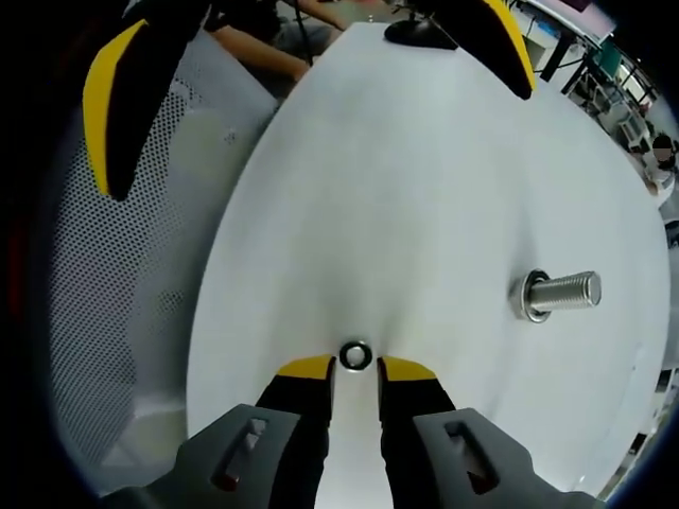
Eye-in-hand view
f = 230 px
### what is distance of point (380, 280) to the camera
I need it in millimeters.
130 mm

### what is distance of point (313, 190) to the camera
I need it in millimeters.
145 mm

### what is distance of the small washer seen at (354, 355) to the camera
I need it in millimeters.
121 mm

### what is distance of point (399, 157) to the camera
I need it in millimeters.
147 mm

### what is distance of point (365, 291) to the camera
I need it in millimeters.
129 mm

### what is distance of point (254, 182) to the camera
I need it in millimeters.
149 mm

